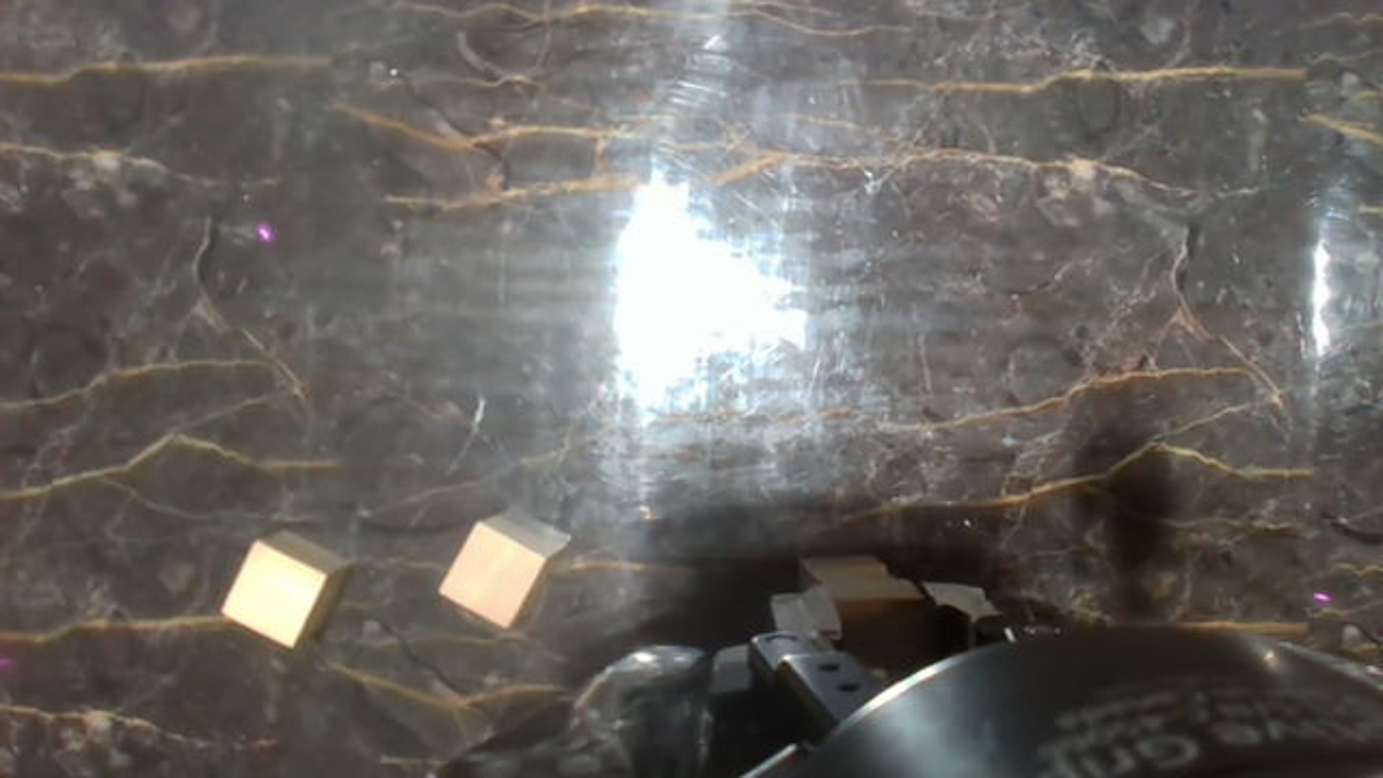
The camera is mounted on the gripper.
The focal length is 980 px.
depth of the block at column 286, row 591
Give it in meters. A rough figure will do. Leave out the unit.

0.24

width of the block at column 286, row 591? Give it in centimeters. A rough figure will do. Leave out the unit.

2

